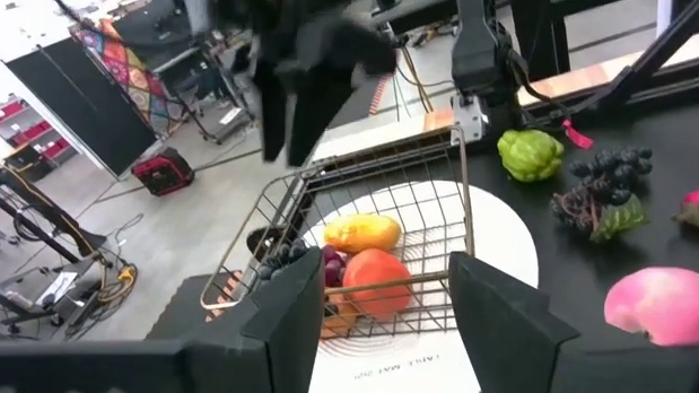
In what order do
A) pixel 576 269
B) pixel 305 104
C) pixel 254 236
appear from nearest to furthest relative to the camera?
pixel 305 104, pixel 576 269, pixel 254 236

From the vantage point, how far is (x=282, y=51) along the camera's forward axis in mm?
277

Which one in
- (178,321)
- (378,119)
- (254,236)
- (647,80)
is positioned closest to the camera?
(647,80)

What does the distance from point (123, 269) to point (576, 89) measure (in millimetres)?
3130

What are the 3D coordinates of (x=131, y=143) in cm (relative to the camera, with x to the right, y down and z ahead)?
(-270.9, -65.3, 456.1)

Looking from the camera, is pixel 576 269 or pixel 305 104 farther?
pixel 576 269

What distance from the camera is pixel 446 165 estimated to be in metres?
0.583

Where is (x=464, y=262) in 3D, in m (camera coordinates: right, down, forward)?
(0.030, 0.017, 0.094)

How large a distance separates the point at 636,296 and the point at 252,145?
11.937 ft

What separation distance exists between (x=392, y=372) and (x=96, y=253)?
3367 mm

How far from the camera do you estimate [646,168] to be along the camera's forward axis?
0.381m

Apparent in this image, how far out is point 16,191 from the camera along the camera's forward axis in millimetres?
2615

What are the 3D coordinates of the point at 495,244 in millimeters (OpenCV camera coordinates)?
(170, 56, 422)

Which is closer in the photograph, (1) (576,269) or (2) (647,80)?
(1) (576,269)

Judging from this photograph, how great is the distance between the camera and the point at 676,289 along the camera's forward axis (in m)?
0.249

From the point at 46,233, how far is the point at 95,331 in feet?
3.460

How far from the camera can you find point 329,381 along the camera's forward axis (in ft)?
1.258

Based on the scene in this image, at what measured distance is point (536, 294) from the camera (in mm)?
75

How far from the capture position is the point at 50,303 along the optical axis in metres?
2.654

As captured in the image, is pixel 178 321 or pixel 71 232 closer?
pixel 178 321

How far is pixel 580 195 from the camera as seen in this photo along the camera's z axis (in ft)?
1.219

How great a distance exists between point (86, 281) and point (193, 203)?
0.970m

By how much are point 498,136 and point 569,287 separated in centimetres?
28.0
